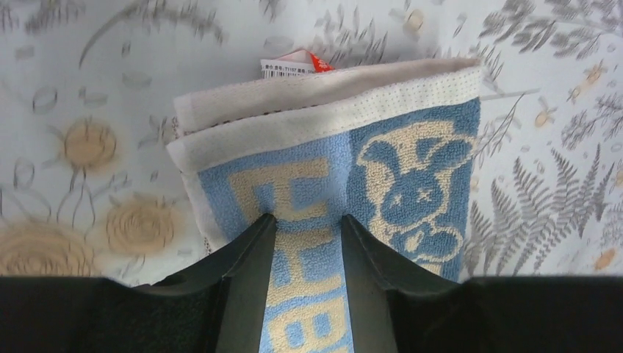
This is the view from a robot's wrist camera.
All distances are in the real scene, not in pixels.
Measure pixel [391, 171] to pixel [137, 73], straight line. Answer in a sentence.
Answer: The actual distance between pixel [391, 171] and pixel [137, 73] is close to 11.5 cm.
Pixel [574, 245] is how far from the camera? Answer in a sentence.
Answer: In this image, the depth of pixel [574, 245] is roughly 25.3 cm.
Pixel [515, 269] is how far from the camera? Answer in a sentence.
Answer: The distance between the lens and pixel [515, 269] is 23.8 cm.
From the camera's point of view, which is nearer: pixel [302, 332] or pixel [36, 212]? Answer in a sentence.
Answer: Between pixel [302, 332] and pixel [36, 212], the lens is nearest to pixel [36, 212].
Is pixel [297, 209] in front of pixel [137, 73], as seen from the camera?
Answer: no
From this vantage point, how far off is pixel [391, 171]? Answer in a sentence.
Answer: From the lens, pixel [391, 171] is about 15.1 cm away.
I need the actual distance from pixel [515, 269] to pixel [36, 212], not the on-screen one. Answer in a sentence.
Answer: The real-world distance between pixel [515, 269] and pixel [36, 212] is approximately 29.3 cm.
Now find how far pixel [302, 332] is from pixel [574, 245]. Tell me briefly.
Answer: Straight-line distance, pixel [574, 245] to pixel [302, 332]: 23.5 cm.
